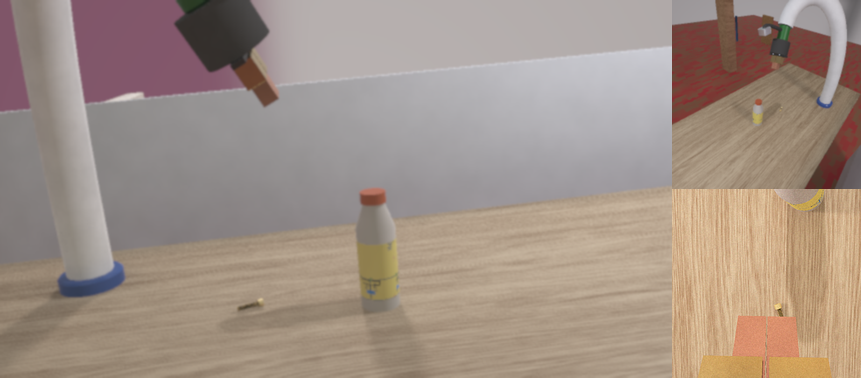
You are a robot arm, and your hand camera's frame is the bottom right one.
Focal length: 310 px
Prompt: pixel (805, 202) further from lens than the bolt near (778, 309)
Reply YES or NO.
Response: NO.

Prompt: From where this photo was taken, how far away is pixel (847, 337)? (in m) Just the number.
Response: 0.398

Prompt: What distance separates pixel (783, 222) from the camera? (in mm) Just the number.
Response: 396

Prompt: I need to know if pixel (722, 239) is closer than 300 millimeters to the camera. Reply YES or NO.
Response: NO.

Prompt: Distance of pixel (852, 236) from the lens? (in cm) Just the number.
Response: 38.0

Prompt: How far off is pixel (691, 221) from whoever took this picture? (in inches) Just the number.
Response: 16.7

